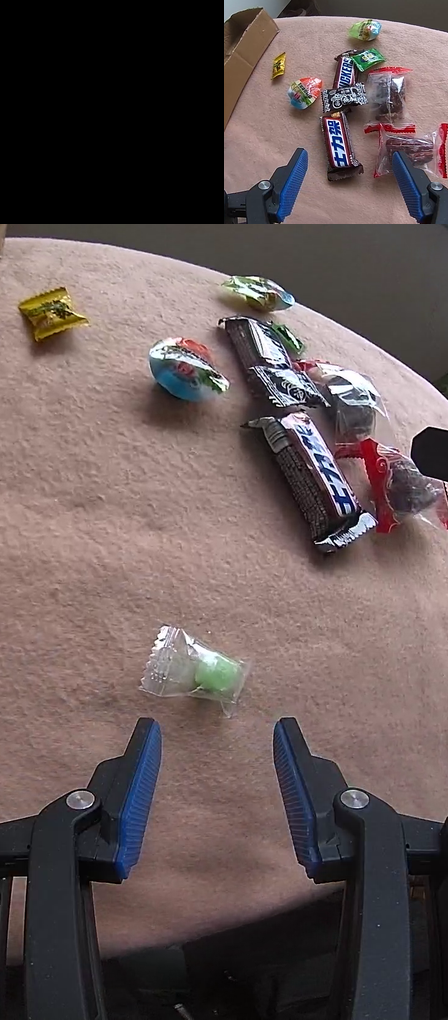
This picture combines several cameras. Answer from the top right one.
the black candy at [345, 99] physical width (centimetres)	2.1
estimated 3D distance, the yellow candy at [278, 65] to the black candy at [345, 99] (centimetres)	13.8
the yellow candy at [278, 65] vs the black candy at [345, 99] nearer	black candy
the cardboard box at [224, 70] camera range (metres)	0.210
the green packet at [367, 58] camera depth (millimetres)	203
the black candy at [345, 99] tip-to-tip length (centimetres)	5.0
